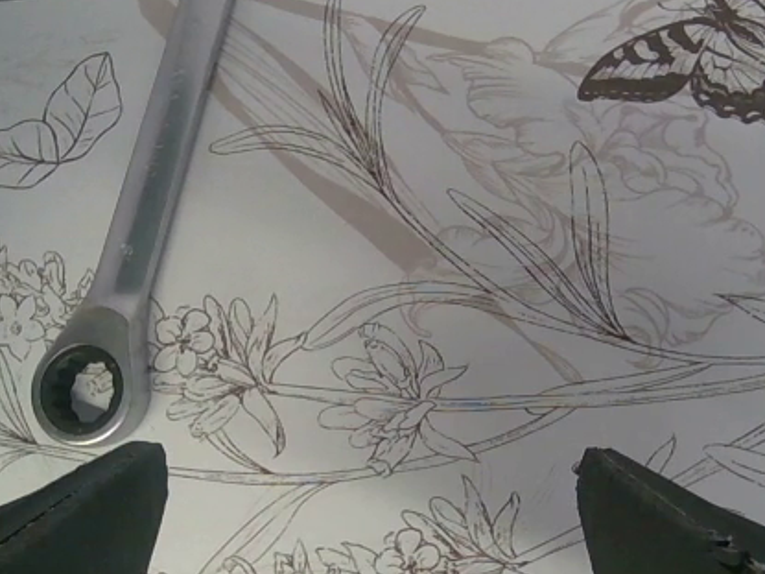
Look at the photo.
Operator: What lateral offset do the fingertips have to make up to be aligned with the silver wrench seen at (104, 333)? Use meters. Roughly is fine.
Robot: That's 0.08 meters left.
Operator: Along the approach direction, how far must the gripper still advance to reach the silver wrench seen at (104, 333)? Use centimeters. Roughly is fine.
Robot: 7 centimeters or so.
